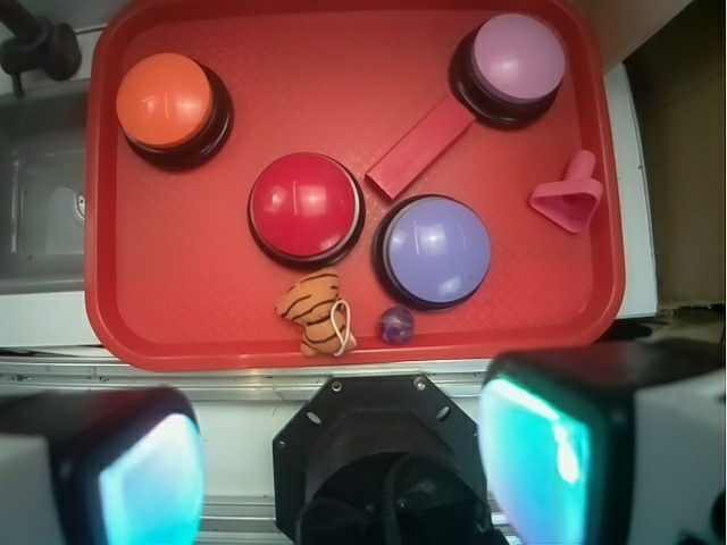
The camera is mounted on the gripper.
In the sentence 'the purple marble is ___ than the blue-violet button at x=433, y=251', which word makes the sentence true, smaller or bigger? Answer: Smaller
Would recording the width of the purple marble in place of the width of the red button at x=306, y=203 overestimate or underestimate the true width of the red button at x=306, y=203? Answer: Underestimate
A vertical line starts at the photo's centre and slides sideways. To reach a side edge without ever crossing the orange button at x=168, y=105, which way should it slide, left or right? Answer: Right
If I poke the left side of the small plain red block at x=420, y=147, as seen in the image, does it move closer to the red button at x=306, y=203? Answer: No
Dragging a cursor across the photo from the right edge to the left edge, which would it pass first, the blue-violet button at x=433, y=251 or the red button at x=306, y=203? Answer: The blue-violet button
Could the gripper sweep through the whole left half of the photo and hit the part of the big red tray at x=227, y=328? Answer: Yes
